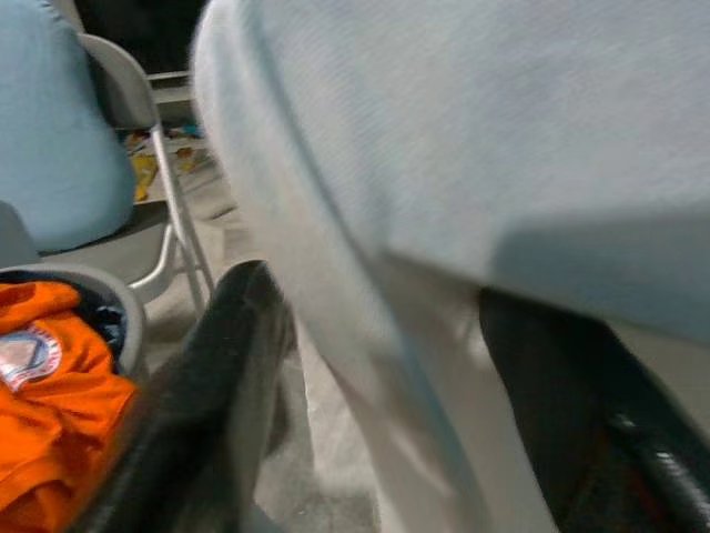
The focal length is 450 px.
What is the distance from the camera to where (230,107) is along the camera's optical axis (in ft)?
0.222

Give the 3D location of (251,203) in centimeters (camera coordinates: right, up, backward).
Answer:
(-1.7, 1.0, -7.0)

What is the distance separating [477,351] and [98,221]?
924mm

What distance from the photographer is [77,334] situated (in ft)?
1.230

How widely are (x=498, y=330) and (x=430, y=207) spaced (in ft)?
0.092

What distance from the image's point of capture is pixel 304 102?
6.4 centimetres

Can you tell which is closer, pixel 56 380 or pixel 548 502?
pixel 548 502

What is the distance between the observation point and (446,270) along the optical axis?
7.2 cm

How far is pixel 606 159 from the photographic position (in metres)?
0.063

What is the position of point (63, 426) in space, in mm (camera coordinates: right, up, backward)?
(-203, -110, -306)

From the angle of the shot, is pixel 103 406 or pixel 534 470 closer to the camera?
pixel 534 470

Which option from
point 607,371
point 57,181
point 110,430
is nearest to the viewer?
point 607,371

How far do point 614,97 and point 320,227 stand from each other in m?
0.046

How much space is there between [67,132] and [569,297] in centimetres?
96.0

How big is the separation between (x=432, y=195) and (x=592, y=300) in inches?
1.14

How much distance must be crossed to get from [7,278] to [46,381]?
21.7 cm

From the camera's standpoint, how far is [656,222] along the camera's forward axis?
62mm

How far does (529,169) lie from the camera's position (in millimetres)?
65

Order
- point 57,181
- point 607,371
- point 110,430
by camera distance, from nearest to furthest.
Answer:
point 607,371 → point 110,430 → point 57,181

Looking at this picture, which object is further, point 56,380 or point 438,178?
point 56,380

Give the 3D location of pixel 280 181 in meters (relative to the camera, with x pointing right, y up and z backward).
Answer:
(-0.012, 0.013, -0.068)

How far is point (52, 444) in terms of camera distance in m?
0.293

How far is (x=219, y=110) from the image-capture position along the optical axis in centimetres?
6.7
